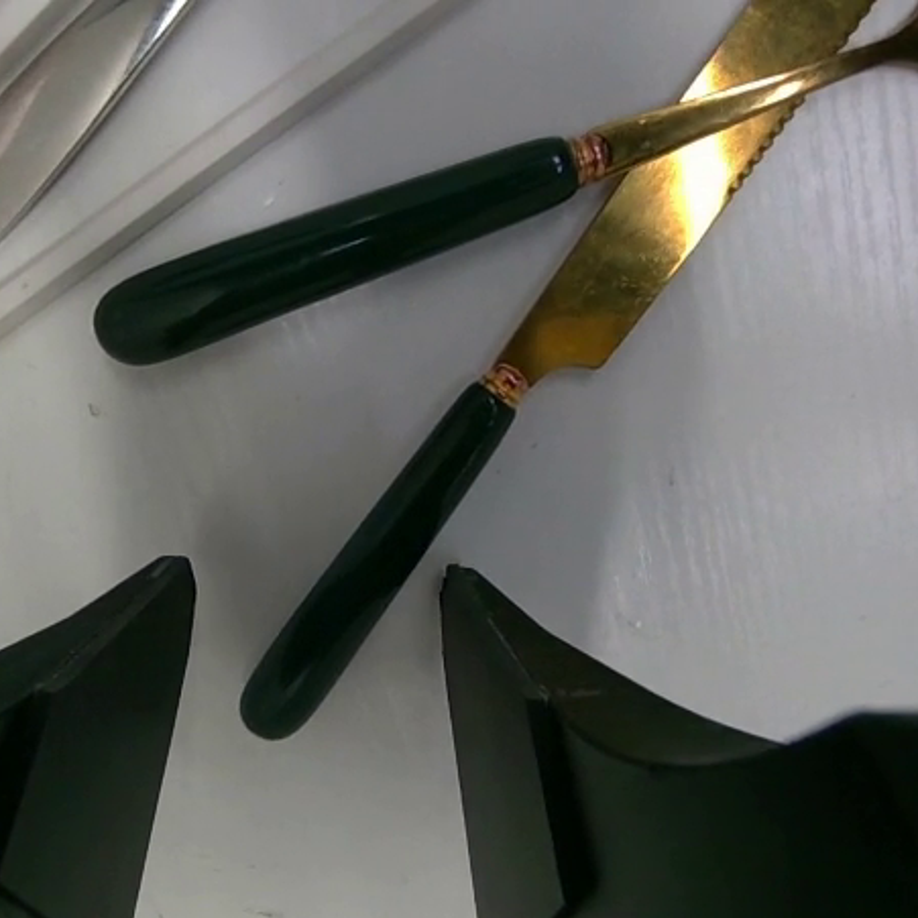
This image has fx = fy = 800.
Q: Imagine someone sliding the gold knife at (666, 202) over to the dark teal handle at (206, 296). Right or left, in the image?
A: Left
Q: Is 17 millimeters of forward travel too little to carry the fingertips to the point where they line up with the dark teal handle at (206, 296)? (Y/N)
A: Y
